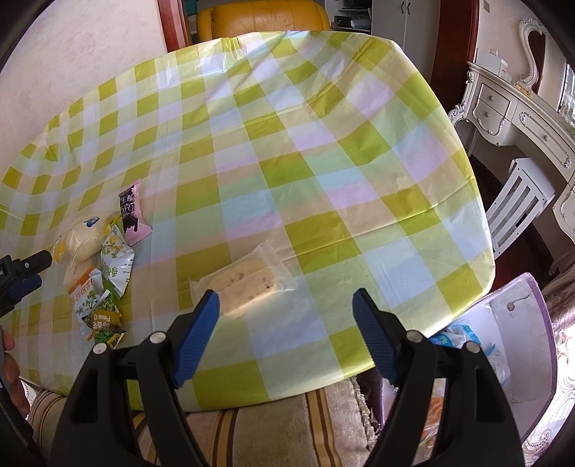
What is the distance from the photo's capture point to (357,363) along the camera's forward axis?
140 millimetres

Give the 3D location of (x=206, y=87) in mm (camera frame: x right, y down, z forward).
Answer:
(-177, -331, 386)

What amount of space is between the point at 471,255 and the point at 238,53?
23.46 inches

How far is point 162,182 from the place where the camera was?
0.271m

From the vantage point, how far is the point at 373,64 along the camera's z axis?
0.751 ft

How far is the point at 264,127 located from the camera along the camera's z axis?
315 millimetres

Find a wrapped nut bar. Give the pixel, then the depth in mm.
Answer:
[246,286], 164 mm

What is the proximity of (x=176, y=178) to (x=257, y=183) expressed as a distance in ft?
0.398

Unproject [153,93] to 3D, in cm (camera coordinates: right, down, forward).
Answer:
(-31.3, -33.7, 36.7)

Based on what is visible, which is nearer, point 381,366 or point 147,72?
point 381,366

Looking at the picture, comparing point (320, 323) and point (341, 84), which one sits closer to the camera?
point (320, 323)

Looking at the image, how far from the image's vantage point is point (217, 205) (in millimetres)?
237

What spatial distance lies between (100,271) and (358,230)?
272mm

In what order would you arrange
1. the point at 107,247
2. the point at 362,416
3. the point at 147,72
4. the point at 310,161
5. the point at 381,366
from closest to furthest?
the point at 381,366
the point at 362,416
the point at 107,247
the point at 310,161
the point at 147,72

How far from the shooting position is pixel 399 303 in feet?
0.534

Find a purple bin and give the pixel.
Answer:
(518, 323)

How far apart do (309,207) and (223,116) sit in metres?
0.263

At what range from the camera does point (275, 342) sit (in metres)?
0.153

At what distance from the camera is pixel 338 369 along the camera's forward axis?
0.138 m
